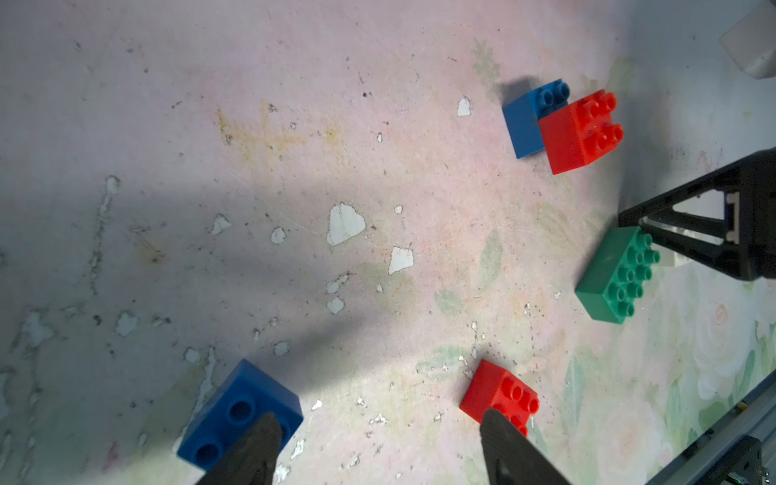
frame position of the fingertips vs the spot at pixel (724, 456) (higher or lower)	higher
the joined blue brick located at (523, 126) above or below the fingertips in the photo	above
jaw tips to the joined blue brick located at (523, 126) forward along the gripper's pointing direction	11.6 centimetres
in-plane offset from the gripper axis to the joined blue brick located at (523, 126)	right by 8.6 centimetres and up by 8.1 centimetres
